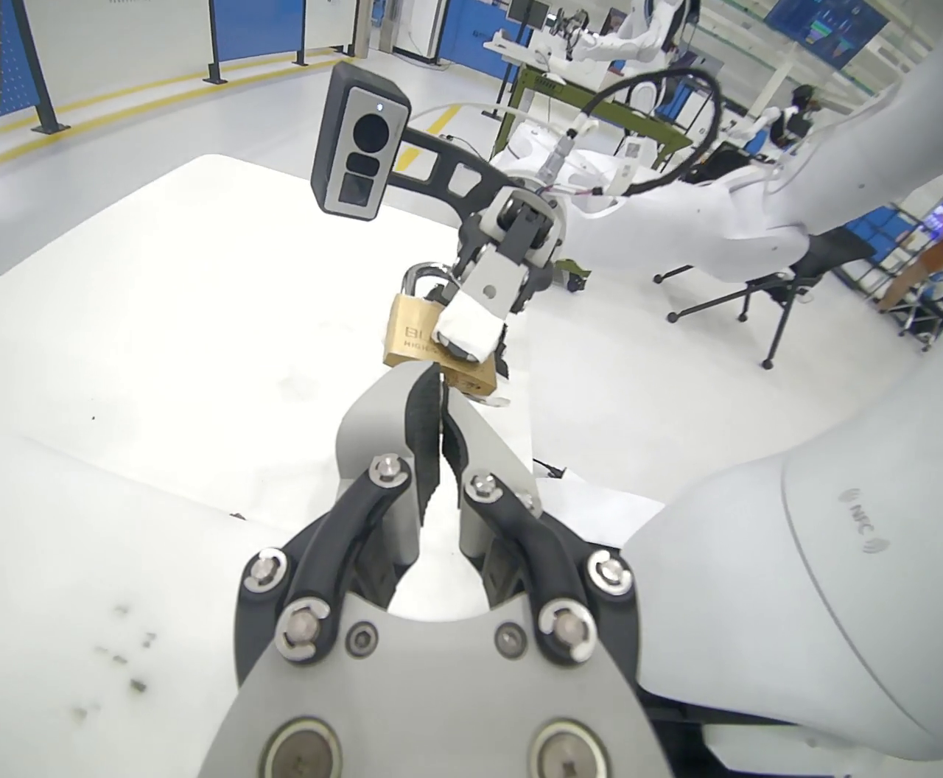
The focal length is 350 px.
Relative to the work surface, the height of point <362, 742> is 224 mm.
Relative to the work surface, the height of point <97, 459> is 0 mm.
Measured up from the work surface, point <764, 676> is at 85 mm.
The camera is 291 mm above the work surface.
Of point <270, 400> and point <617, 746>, point <617, 746> is higher.
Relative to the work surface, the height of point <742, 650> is 77 mm.
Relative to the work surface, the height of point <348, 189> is 205 mm.
